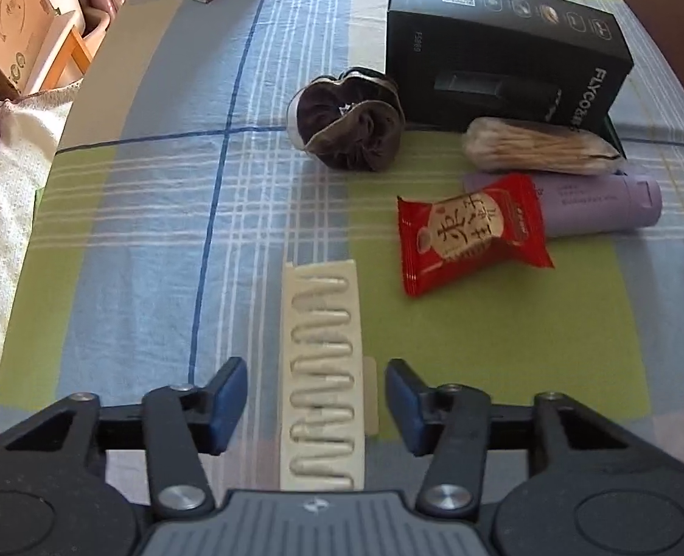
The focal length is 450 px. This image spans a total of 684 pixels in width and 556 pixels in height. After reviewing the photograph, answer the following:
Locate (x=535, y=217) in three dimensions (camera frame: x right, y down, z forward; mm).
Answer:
(91, -28, 198)

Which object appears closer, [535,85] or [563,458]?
[563,458]

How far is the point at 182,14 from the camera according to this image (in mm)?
313

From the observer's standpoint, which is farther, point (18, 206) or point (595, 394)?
point (18, 206)

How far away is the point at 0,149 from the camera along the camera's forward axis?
637 millimetres

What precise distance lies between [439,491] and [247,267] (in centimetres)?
17.2

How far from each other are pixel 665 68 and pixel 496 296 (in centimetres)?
27.9

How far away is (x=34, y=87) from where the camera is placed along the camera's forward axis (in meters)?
0.787

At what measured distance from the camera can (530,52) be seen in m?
0.186

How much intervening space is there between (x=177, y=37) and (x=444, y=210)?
25.0cm

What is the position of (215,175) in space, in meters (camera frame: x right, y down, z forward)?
(-0.071, -0.057, 0.244)

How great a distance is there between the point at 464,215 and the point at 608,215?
8.4cm

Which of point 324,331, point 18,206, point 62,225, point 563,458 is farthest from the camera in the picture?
point 18,206

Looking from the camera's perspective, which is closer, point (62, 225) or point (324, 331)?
point (324, 331)

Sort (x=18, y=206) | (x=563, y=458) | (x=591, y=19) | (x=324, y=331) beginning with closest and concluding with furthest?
(x=563, y=458), (x=324, y=331), (x=591, y=19), (x=18, y=206)

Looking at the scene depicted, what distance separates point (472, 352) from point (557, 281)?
60 millimetres

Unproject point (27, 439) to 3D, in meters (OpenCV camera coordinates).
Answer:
(-0.062, 0.034, 0.071)

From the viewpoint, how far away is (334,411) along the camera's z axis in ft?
0.447

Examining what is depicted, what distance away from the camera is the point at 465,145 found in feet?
0.693

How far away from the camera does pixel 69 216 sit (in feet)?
0.776

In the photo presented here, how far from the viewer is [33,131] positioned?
0.639m

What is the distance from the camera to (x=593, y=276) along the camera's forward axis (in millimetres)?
210

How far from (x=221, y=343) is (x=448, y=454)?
0.149 m
